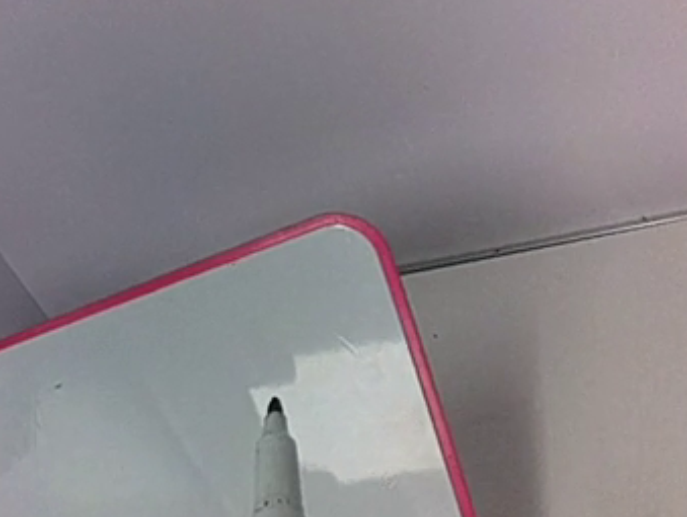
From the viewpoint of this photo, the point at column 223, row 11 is 63.2 centimeters away.
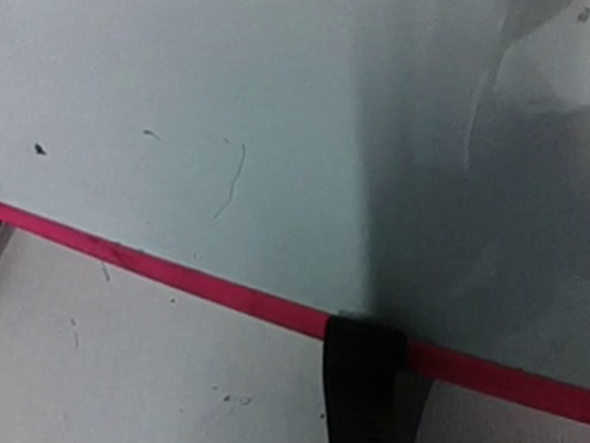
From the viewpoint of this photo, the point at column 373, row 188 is 9.3 centimeters away.
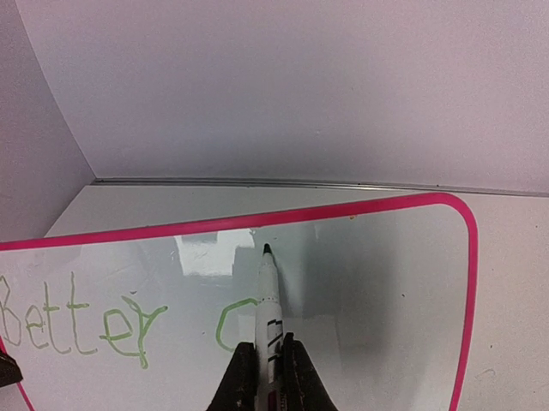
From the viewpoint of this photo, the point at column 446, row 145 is 43.7 centimeters away.
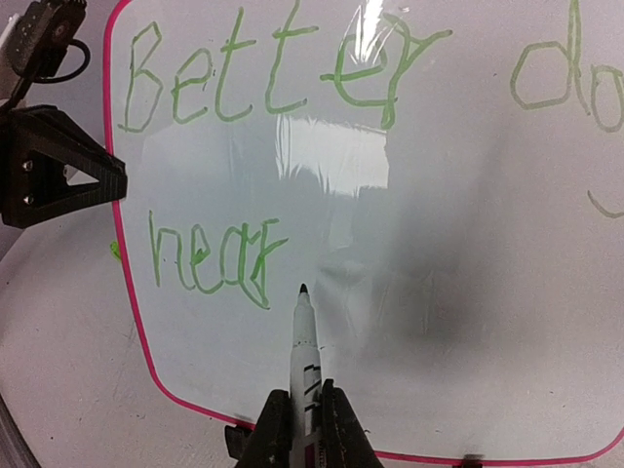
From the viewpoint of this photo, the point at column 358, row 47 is 11.9 centimeters away.
